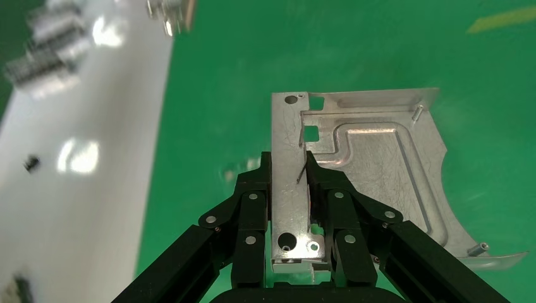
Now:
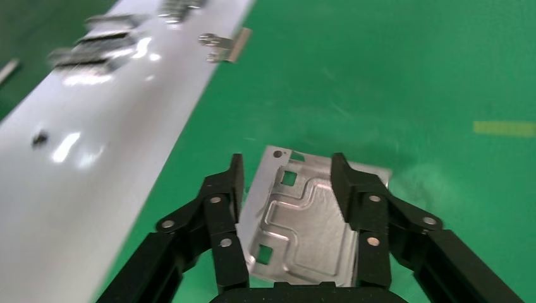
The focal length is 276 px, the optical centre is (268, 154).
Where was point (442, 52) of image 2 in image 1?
out of view
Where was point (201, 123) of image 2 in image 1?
[181, 107]
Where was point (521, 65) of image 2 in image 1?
out of view
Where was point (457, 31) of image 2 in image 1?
out of view
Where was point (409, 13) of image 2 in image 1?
out of view
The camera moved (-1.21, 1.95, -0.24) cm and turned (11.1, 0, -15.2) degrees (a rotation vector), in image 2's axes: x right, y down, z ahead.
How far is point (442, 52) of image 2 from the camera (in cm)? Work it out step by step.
Match in image 1: out of view, so can't triangulate
Depth by eye ≈ 33.2 cm
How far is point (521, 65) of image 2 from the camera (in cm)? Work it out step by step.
Match in image 1: out of view, so can't triangulate
Depth by eye ≈ 30.5 cm
